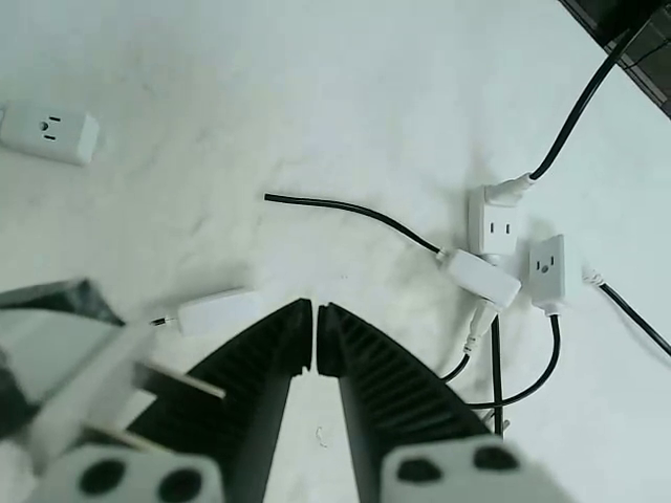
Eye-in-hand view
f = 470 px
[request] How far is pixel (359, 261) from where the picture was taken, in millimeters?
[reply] 338 mm
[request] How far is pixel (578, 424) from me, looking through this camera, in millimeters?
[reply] 346 mm
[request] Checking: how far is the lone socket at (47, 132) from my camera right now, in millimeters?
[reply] 308 mm
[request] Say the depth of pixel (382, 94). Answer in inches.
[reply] 14.2 in
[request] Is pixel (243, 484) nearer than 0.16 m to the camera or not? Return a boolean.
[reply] true
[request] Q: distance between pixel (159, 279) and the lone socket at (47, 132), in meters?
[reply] 0.118 m
